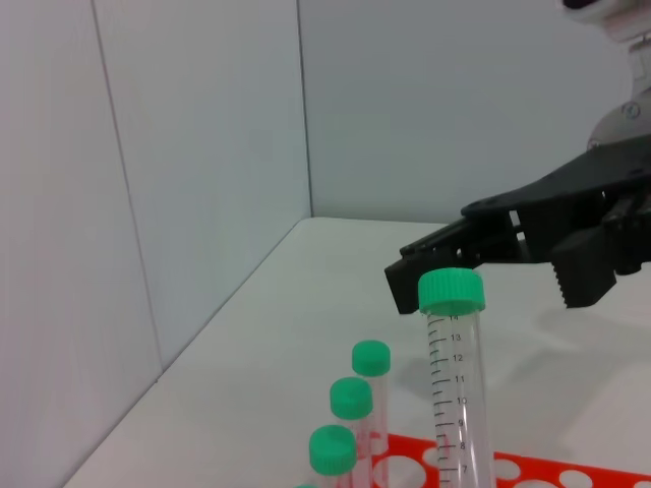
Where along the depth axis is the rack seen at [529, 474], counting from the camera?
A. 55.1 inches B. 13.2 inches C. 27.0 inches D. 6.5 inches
B
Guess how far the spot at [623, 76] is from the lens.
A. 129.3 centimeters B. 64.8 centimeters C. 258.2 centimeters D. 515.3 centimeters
B
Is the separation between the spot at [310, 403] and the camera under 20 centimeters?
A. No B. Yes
A
